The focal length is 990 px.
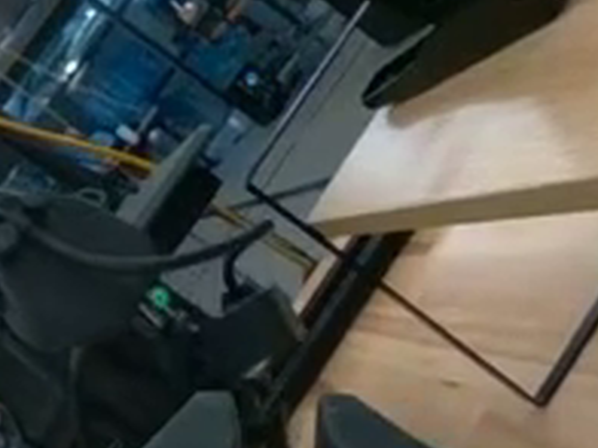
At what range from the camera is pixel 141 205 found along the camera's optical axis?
1.296 meters

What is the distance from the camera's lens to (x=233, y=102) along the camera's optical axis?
5177 millimetres

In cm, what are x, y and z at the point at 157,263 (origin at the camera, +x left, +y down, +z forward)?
(6.1, 1.7, 41.7)

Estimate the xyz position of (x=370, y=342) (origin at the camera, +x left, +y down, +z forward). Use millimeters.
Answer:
(-50, 88, 734)

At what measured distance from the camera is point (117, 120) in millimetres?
5010

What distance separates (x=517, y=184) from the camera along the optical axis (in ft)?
0.903

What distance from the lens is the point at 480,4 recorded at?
34.8cm

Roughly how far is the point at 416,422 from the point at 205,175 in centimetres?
74.9

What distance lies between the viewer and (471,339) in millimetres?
597

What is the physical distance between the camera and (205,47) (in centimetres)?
505.0

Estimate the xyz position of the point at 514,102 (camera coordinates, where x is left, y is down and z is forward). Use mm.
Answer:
(-66, -37, 319)

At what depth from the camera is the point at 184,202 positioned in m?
1.262

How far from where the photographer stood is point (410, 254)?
0.783 meters

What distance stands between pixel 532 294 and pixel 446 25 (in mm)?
242
